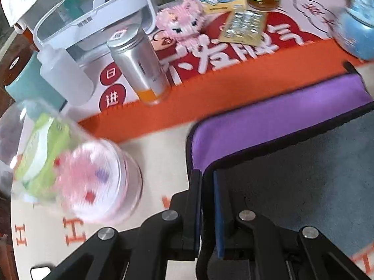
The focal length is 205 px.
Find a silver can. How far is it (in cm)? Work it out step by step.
Position in the image: (142, 69)
Edge pixels: (123, 75), (157, 56)
Size in the image = sqrt((157 - 123)^2 + (75 - 56)^2) = 39 px
True size ≈ 4.9 cm
Distance = focal length * true size / size in the image = 205 * 4.9 / 39 = 25.8 cm
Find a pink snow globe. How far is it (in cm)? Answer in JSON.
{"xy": [72, 165], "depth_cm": 16.0}
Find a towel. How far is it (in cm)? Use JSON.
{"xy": [337, 165], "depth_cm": 12.7}
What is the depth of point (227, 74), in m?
0.298
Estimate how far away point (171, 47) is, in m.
0.358
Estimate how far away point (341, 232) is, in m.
0.106
